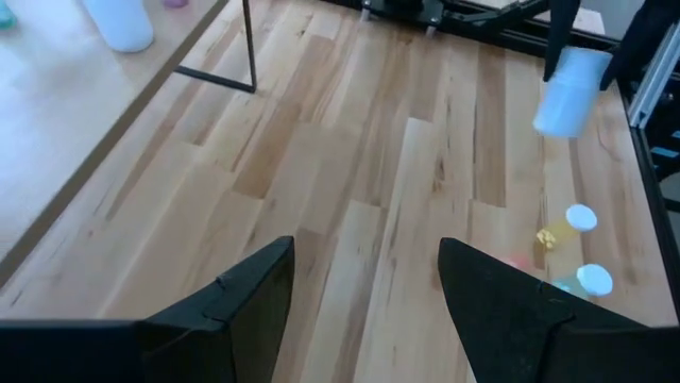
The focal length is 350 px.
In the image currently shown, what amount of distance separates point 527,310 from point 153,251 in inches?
13.52

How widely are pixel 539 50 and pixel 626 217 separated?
0.947 ft

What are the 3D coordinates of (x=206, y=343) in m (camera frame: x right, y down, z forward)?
(-0.020, 0.022, 0.050)

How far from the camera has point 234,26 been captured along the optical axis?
507mm

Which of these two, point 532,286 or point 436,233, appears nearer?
point 532,286

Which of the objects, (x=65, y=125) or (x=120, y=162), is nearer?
(x=65, y=125)

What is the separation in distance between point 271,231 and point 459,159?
24.5cm

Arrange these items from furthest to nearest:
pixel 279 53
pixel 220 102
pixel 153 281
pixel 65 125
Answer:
pixel 279 53, pixel 220 102, pixel 153 281, pixel 65 125

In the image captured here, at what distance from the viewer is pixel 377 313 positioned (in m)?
0.324

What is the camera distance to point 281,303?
89 mm

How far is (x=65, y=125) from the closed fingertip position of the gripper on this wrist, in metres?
0.220

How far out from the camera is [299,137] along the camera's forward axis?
0.416 m

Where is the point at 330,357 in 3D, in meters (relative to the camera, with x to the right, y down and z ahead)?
(-0.010, 0.144, 0.301)

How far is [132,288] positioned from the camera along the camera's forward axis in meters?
0.310

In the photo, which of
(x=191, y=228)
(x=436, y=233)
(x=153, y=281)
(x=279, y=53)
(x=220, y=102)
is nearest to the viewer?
(x=153, y=281)

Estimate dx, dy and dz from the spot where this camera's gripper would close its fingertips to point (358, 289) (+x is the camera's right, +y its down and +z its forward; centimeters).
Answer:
(0.6, 7.3, 22.4)

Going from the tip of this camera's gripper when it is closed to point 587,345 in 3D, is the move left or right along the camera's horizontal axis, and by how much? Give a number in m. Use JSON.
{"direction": "right", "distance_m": 0.027}

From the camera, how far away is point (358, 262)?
34.7cm

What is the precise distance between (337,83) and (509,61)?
0.283m

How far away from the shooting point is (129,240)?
1.088 ft

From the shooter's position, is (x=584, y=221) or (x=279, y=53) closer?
(x=584, y=221)

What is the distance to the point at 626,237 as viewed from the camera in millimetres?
396

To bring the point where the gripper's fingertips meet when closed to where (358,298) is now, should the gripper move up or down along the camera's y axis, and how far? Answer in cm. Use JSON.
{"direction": "down", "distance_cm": 8.0}

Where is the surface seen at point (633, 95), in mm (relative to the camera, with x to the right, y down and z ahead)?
(442, -150, 515)

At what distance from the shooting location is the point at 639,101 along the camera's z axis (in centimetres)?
49.1

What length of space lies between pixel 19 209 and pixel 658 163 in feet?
2.936

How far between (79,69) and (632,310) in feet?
1.766
